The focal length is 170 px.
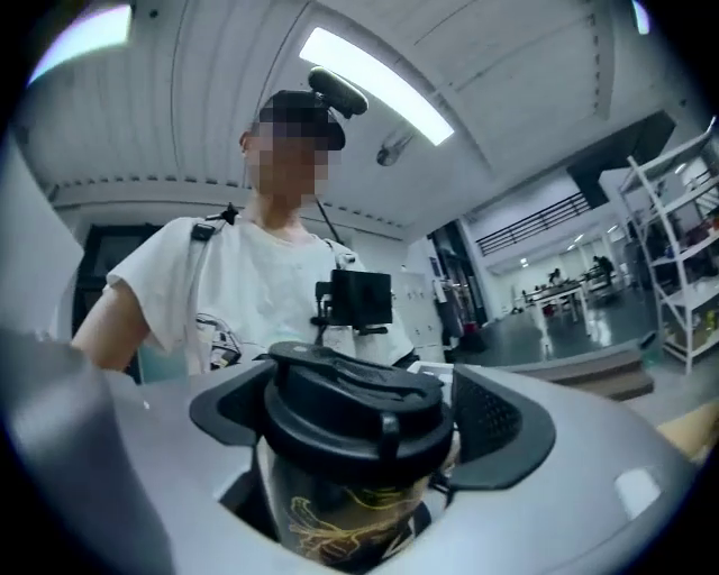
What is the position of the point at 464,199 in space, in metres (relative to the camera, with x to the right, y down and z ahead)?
(1.536, -1.317, 2.235)

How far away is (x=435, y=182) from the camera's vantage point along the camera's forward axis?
6.408ft

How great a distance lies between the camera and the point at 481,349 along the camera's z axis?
2.724 metres

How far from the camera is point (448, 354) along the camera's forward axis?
9.001 ft

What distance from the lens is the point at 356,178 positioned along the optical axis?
5.831 ft

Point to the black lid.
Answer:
(347, 388)

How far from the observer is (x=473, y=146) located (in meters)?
1.362

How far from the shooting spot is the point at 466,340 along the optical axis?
9.594 ft

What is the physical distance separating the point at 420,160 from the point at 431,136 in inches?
26.49

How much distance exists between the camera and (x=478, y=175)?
180.8 cm

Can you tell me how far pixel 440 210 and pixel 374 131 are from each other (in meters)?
1.788

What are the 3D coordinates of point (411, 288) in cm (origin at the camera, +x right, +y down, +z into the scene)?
(60.1, 4.5, 213.0)

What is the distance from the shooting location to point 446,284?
297.3 centimetres
